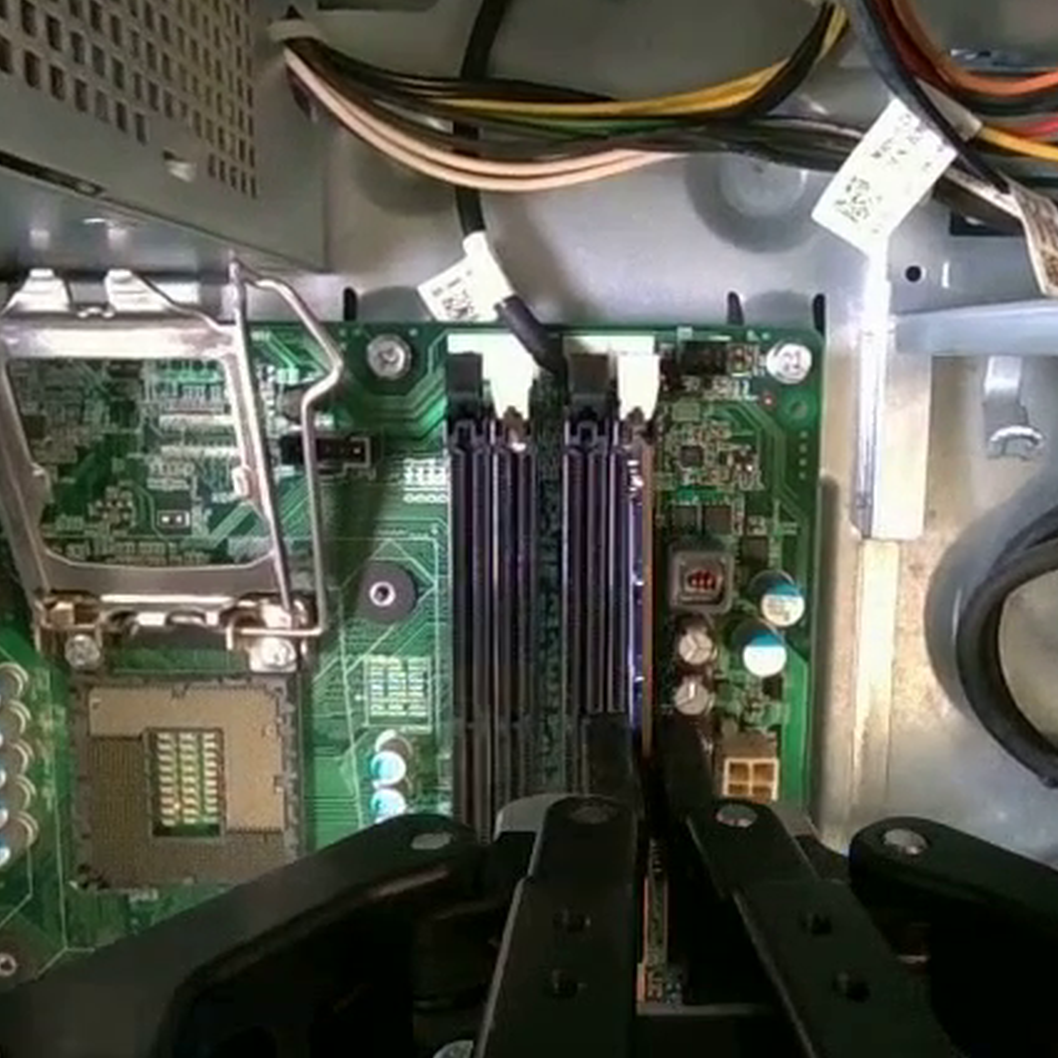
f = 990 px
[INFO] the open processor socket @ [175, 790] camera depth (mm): 186
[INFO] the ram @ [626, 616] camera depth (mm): 162
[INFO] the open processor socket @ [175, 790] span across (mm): 40
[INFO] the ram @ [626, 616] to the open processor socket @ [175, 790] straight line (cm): 9.5
